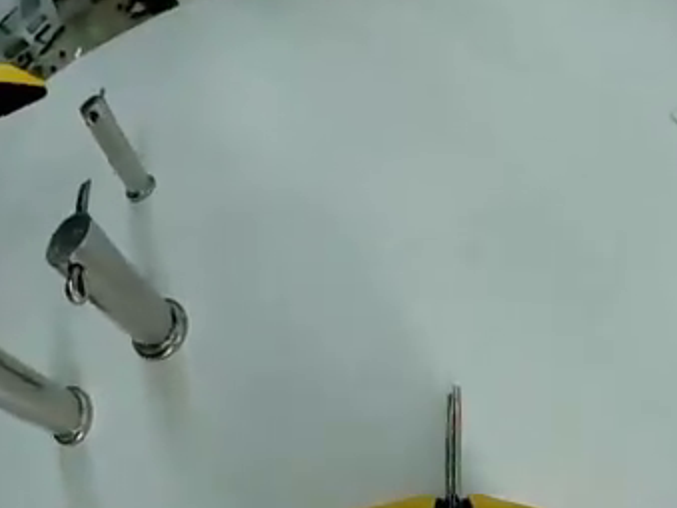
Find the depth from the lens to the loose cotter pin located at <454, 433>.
0.123 meters.
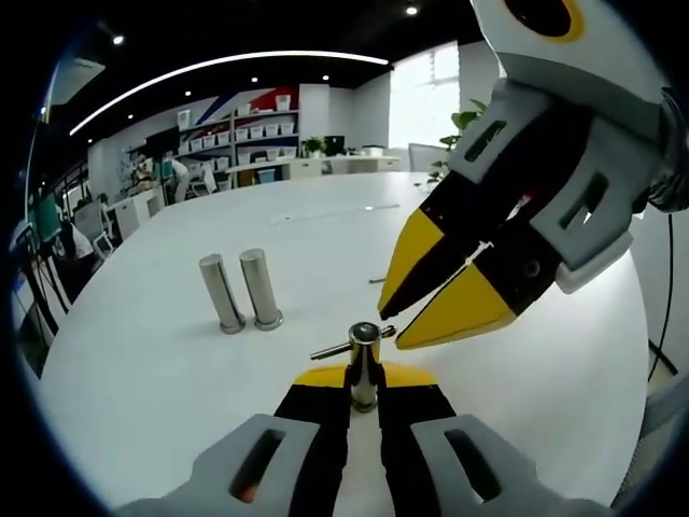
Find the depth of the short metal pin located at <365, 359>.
0.095 meters.
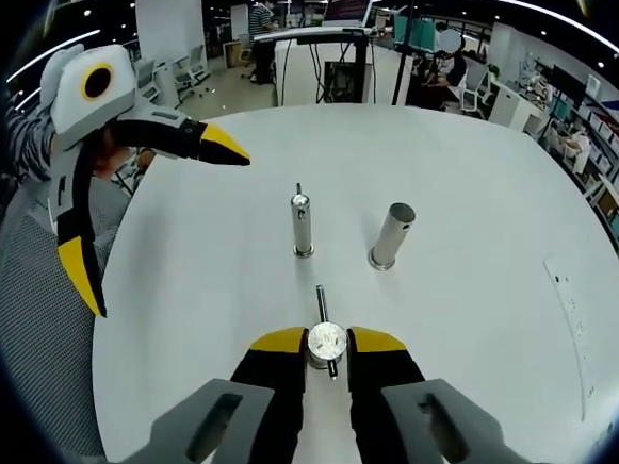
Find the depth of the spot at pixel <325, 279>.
0.190 meters.
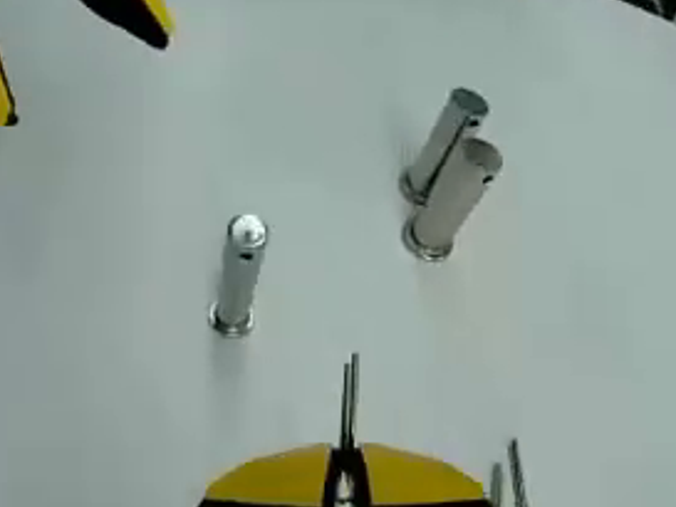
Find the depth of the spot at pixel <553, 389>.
0.234 meters.
